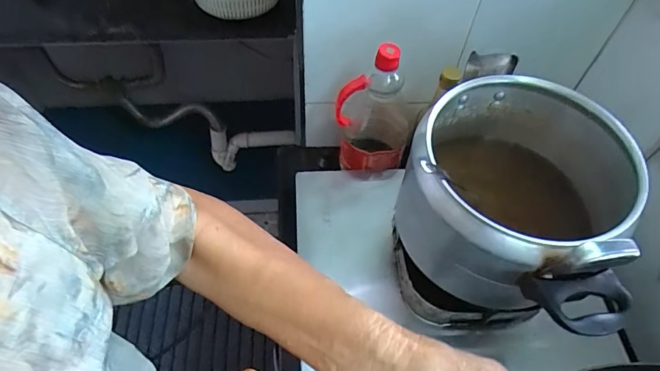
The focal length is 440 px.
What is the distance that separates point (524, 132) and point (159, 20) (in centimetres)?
79.0

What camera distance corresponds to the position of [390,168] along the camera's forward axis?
74.5cm

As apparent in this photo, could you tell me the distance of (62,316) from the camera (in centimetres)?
23.3

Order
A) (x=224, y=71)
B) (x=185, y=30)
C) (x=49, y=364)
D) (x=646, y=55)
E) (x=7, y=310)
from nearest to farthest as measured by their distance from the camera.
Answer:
(x=7, y=310)
(x=49, y=364)
(x=646, y=55)
(x=185, y=30)
(x=224, y=71)

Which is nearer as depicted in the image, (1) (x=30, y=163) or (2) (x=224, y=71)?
(1) (x=30, y=163)

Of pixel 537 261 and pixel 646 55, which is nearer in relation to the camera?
pixel 537 261

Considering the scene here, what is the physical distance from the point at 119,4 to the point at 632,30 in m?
1.007

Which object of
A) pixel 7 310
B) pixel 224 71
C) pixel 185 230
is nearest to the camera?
pixel 7 310

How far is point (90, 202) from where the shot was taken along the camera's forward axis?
0.250 meters

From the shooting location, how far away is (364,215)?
0.937m

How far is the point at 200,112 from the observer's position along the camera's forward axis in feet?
4.728

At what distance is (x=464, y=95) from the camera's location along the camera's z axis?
553mm

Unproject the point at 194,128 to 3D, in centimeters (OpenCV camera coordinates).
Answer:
(-45.7, -19.3, 147.3)

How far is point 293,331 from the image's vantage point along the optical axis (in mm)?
309

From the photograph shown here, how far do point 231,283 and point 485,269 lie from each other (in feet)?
0.871

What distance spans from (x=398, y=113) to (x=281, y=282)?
516 millimetres

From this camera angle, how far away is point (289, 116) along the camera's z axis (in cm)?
180.2

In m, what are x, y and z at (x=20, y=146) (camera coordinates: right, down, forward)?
(-0.149, -0.019, 0.210)

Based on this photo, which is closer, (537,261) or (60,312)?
(60,312)

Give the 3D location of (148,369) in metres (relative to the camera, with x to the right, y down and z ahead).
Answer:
(-0.160, 0.162, 0.384)

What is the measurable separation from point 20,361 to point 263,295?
0.479ft

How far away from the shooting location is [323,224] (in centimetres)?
96.8

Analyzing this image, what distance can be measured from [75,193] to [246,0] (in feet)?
2.395
